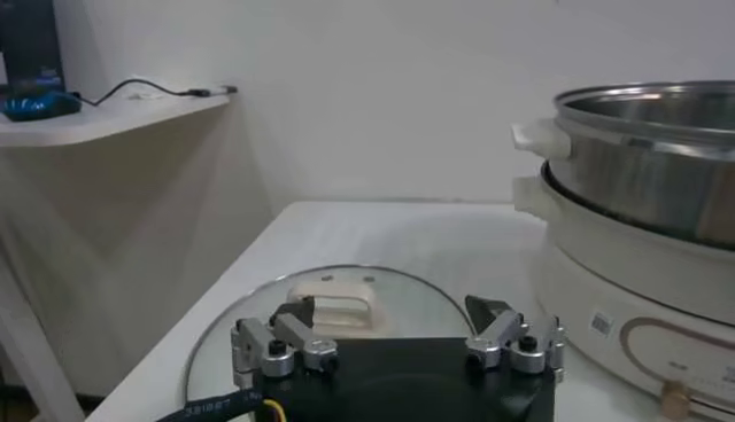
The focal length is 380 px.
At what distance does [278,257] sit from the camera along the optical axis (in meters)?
0.549

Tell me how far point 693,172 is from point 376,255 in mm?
375

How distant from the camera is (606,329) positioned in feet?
1.002

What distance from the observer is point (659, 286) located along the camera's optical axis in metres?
0.267

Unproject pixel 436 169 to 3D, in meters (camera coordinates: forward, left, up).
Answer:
(0.684, -0.119, 0.082)

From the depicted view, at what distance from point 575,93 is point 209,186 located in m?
0.663

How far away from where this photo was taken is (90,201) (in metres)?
0.822

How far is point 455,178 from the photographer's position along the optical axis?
0.684m

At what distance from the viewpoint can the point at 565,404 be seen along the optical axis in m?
0.306

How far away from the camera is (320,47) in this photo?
63.5 cm

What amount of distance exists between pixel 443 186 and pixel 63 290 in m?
0.975

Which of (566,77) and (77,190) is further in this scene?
(77,190)

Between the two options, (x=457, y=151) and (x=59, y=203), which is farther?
(x=59, y=203)

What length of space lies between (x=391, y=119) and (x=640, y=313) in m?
0.481

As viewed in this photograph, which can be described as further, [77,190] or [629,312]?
[77,190]

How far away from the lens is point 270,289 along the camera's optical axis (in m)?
0.476

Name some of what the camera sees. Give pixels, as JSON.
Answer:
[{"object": "white knob", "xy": [333, 298]}]

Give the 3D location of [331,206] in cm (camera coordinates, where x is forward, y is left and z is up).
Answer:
(70.7, 7.4, 1.4)
